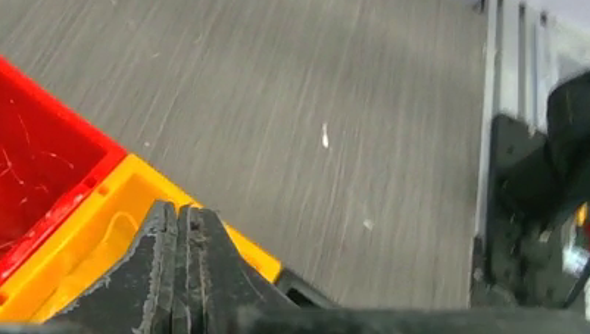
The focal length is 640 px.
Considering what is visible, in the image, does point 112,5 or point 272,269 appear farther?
point 112,5

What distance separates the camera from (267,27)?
63.1 centimetres

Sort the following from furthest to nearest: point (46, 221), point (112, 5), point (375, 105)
point (375, 105) > point (112, 5) > point (46, 221)

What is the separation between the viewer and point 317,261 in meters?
0.510

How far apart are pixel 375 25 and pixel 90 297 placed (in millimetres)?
646

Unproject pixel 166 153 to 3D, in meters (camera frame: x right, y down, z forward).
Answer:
(-0.104, -0.011, 0.505)

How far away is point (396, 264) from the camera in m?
0.540

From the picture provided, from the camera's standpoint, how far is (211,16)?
607mm

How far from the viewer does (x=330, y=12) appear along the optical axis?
68.0 centimetres

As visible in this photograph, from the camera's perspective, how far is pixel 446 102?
26.61 inches

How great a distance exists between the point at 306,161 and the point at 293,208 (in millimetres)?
52

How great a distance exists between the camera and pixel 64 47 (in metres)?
0.519

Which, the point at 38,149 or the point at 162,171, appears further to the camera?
the point at 162,171

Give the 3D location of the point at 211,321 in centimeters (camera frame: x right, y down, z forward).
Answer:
(-1.0, 1.9, 7.7)

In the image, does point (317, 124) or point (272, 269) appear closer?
point (272, 269)

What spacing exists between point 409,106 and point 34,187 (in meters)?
0.375

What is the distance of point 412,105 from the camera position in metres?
0.652

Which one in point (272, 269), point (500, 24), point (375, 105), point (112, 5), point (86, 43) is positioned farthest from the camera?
point (500, 24)

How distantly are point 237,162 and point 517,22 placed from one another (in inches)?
17.62

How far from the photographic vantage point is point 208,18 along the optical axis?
606mm

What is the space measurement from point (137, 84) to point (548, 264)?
15.26 inches

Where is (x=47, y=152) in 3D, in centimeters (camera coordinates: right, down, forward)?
(-16.9, -1.0, 41.5)

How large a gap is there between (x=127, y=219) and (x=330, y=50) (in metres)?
0.317
